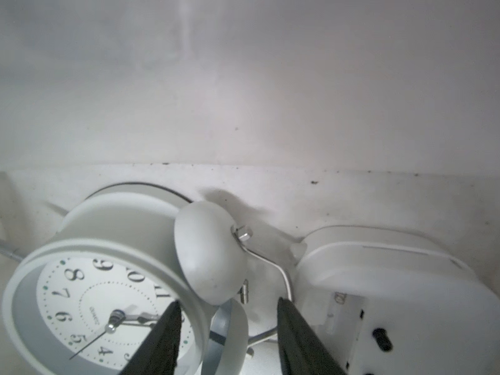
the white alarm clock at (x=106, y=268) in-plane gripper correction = Left by 0.070 meters and up by 0.002 meters
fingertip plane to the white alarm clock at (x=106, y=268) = 0.019 meters
